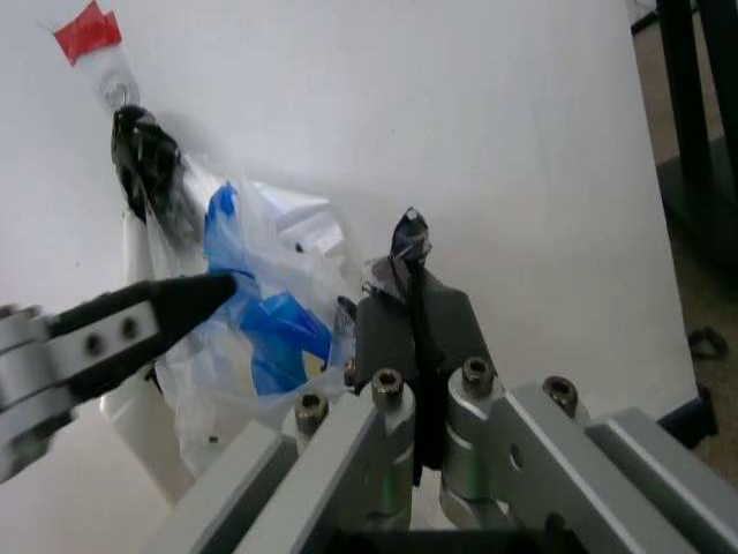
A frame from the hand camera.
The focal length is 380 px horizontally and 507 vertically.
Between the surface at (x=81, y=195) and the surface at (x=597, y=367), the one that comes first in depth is the surface at (x=81, y=195).
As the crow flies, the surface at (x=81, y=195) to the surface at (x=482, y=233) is 44.8 cm.
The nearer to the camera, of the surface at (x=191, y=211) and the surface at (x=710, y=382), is the surface at (x=191, y=211).
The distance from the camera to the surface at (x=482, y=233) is 43.8 cm.
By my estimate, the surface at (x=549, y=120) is 41.5 cm from the camera.
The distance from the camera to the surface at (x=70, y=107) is 38.3 cm.
